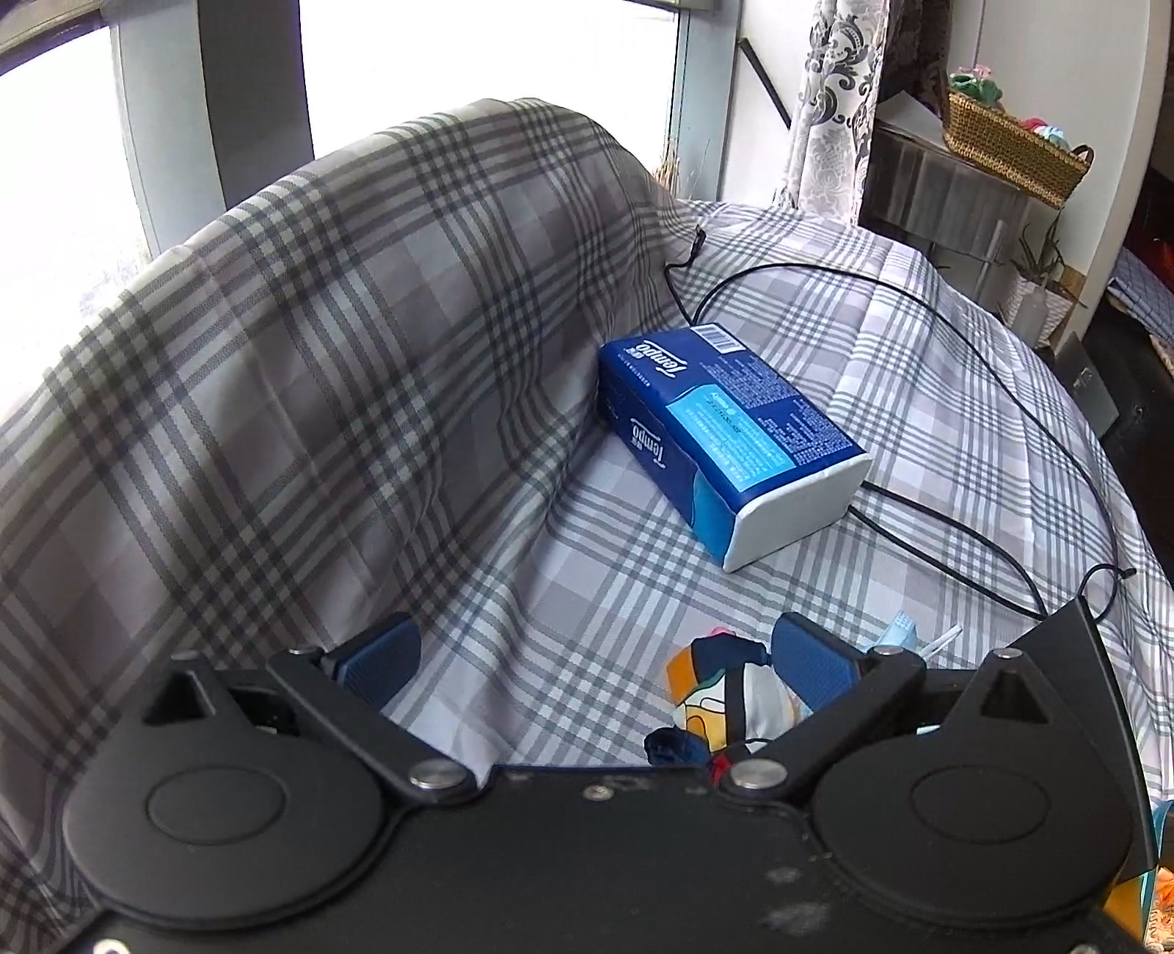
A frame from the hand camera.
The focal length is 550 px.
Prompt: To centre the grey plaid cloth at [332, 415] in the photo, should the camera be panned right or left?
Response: left

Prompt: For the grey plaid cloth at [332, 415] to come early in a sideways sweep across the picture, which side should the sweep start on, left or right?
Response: left

